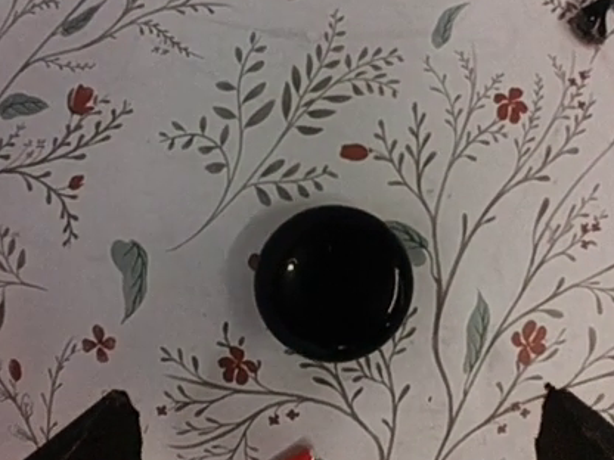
Input: will need to grip the glossy black round charging case at column 334, row 283, how wide is it
(Unit: mm)
Output: About 48 millimetres
Input: Given the black earbud at column 592, row 16 and the glossy black round charging case at column 334, row 283, return the one farther from the camera.
Output: The black earbud
Input: Calculate the distance from the black earbud at column 592, row 16 to the glossy black round charging case at column 334, row 283. (Unit: mm)
Output: About 144 millimetres
